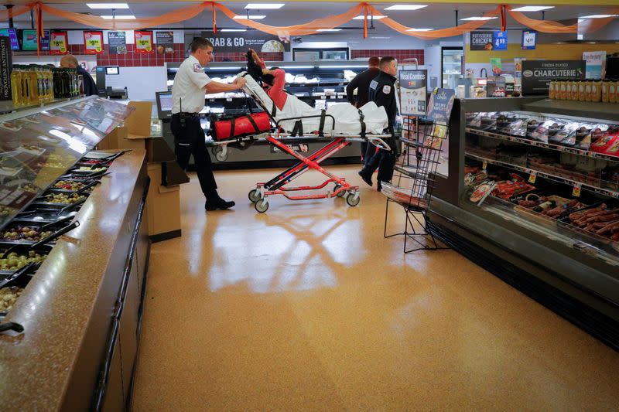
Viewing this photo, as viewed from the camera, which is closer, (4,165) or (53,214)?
(4,165)

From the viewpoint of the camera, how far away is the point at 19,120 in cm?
303

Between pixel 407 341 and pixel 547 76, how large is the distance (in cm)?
300

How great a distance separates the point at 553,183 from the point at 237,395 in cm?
323

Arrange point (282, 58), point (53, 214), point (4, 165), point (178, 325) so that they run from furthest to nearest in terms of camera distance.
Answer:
1. point (282, 58)
2. point (178, 325)
3. point (53, 214)
4. point (4, 165)

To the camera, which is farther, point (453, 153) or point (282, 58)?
point (282, 58)

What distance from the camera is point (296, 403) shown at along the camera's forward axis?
291cm

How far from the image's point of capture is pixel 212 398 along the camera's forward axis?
2.95m

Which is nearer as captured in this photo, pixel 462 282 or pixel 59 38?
pixel 462 282

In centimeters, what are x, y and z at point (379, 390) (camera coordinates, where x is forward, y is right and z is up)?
(303, 35, -92)

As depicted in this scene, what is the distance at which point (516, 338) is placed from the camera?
3.61 meters

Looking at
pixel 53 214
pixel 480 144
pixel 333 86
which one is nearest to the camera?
pixel 53 214

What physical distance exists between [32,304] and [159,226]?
3990mm

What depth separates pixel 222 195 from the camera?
7977 mm

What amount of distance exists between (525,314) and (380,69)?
479cm

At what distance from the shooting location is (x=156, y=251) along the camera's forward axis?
5.43 metres

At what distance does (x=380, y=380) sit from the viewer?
313 centimetres

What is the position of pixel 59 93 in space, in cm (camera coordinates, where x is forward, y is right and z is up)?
(523, -215, 97)

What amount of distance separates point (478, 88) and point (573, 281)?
728 cm

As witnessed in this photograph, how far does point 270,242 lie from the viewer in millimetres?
5723

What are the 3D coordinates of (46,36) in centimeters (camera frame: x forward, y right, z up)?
(1299, -563, 363)

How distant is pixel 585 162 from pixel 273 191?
3.55 metres

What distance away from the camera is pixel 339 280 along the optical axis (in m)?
4.66
